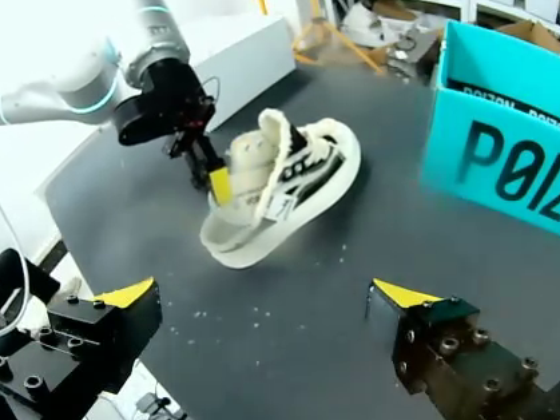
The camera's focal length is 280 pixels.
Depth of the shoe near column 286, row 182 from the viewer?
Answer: 327 mm.
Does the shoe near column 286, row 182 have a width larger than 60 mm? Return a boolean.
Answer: True
